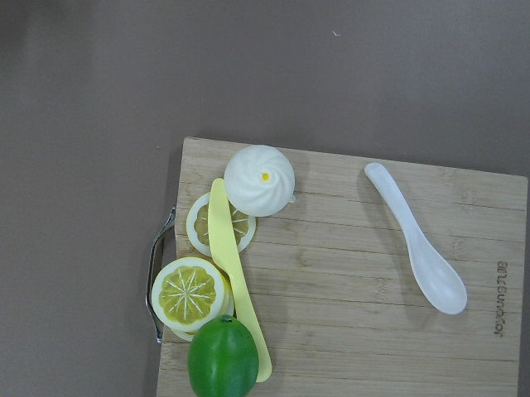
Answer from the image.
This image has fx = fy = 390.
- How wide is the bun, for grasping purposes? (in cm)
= 5.8
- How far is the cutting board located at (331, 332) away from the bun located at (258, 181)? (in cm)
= 15.2
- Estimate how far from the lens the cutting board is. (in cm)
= 34.2
